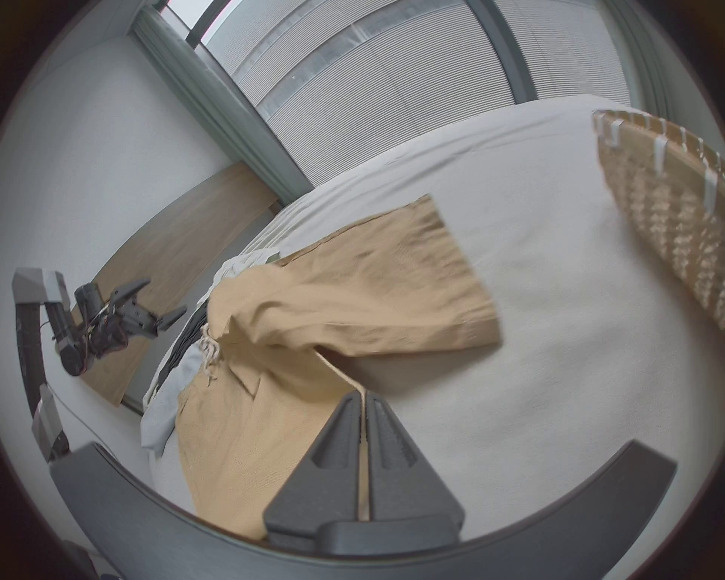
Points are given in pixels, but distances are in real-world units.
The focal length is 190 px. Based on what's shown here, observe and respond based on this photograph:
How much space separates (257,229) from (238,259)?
0.752m

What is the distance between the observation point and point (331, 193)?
0.681m

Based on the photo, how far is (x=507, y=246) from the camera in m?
0.133

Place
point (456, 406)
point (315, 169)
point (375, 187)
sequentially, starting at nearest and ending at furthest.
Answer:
point (456, 406), point (375, 187), point (315, 169)

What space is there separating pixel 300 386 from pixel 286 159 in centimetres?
136.7

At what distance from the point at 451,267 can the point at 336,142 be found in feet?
4.050

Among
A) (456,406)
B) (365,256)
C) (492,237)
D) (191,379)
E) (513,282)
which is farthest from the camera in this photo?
(191,379)

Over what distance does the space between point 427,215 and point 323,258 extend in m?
0.165

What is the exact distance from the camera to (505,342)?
3.75 inches

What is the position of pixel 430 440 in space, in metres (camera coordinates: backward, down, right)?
(-0.086, 0.080, 0.036)

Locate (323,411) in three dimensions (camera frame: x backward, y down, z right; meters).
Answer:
(-0.121, 0.084, -0.027)

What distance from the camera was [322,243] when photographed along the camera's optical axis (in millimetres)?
342

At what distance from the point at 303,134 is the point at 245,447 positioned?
143.6 centimetres

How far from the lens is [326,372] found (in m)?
0.124

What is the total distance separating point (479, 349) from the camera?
10.2 centimetres

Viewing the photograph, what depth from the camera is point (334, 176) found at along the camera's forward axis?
1155 millimetres

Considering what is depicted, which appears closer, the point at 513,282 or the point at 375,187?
the point at 513,282

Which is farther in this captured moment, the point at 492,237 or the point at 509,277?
the point at 492,237

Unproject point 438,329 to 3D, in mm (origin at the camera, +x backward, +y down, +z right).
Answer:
(-105, 22, 43)

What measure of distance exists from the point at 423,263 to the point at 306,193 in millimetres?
1303

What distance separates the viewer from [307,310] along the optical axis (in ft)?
0.479

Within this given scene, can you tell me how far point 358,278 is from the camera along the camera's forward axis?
20.7 centimetres

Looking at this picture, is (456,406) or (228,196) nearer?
(456,406)
